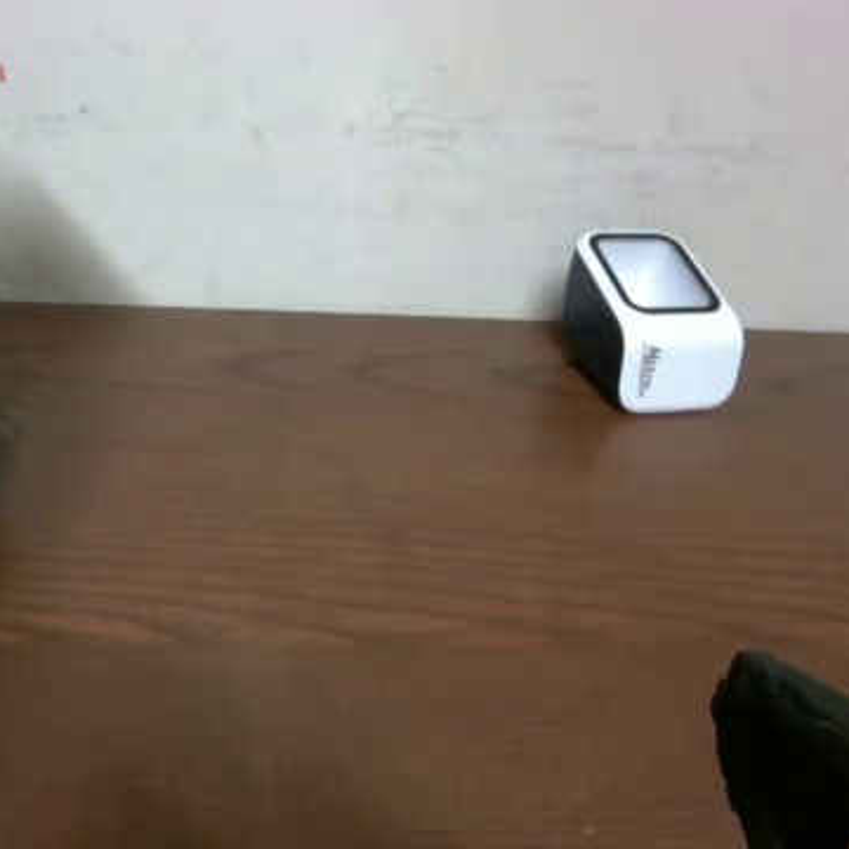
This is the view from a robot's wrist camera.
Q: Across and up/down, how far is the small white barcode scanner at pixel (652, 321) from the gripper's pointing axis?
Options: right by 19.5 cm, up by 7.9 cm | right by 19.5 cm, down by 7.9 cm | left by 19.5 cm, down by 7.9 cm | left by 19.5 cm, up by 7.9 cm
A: right by 19.5 cm, down by 7.9 cm
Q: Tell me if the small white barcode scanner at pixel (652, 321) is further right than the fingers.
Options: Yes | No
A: Yes
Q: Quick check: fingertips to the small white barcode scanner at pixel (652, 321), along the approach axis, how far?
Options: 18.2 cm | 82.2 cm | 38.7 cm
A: 38.7 cm
